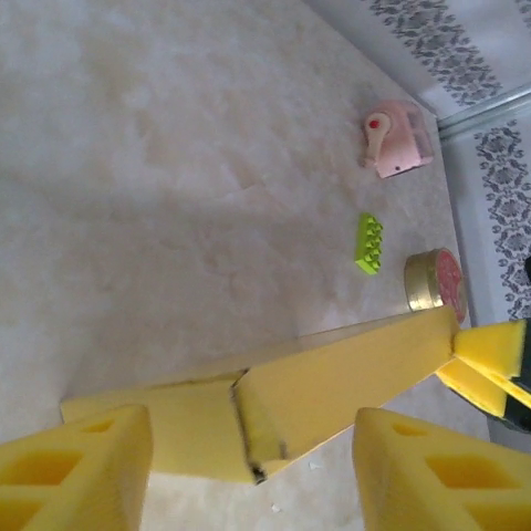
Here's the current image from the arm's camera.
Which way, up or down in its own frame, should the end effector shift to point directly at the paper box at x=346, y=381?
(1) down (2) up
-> (1) down
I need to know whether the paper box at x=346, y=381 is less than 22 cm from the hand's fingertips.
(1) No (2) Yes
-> (2) Yes
